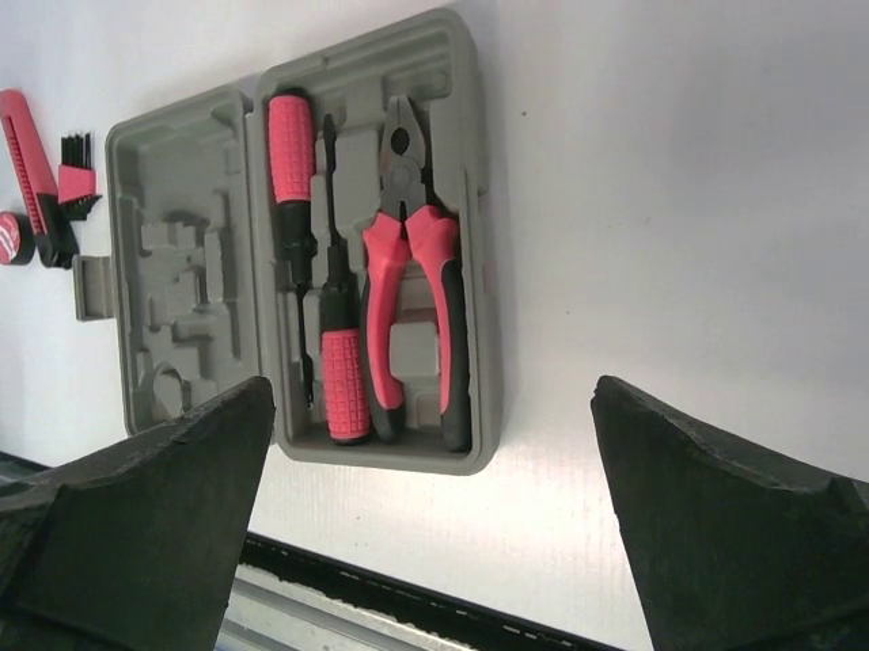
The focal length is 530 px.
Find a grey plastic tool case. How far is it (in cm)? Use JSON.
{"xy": [194, 285], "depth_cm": 31.1}
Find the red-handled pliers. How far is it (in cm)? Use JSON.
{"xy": [409, 229], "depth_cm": 23.7}
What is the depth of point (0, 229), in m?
0.417
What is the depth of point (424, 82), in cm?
24.2
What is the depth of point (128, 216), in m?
0.340
